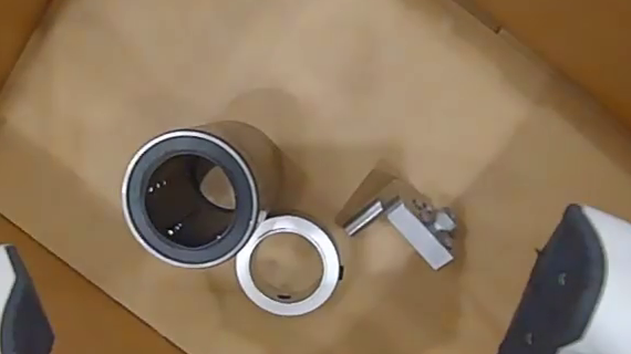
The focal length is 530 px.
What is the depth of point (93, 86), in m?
0.26
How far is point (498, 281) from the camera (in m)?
0.25
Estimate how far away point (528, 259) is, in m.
0.24
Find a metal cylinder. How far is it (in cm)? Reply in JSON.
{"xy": [200, 190], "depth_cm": 25.0}
